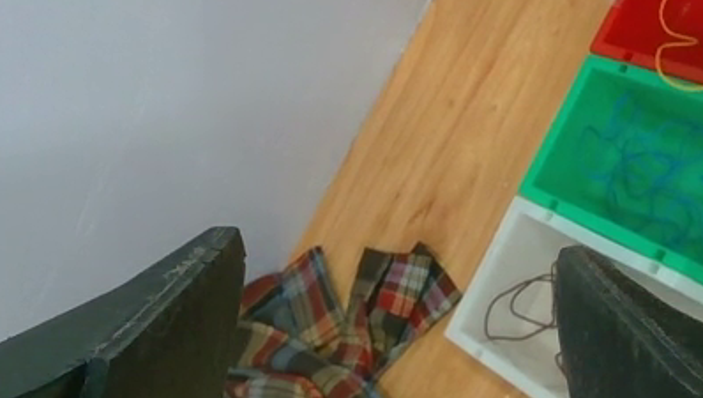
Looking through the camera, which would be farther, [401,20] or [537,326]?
[401,20]

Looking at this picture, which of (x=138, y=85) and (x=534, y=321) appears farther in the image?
(x=138, y=85)

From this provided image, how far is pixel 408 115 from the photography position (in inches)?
30.69

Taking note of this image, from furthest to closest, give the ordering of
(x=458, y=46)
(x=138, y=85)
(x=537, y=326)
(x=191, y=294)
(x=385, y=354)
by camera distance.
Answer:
(x=458, y=46) > (x=385, y=354) > (x=138, y=85) > (x=537, y=326) > (x=191, y=294)

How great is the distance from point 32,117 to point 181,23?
142 mm

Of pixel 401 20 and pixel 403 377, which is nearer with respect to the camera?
pixel 403 377

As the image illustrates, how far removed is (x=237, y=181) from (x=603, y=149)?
35.2cm

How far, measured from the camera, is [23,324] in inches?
27.17

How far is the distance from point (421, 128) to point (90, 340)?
0.685 metres

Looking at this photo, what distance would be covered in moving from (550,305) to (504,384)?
7.8cm

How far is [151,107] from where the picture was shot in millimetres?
673

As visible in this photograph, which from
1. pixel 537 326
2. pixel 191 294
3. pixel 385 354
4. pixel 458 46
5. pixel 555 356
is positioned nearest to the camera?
pixel 191 294

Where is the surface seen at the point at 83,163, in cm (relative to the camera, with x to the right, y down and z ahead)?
(-22.5, -3.1, 65.9)

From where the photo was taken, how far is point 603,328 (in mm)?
110

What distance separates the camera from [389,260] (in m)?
0.726

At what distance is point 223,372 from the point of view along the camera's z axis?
0.141 m

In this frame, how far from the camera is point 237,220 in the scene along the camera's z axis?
779 millimetres

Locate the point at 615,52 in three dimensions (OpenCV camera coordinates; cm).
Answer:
(19.6, -10.9, 54.8)

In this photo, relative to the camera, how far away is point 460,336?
573mm

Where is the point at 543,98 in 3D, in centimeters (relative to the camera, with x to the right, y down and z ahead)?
(17.3, -9.1, 67.6)

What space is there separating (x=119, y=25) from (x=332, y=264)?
12.44 inches

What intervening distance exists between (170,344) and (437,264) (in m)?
0.603

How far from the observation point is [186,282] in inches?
4.54
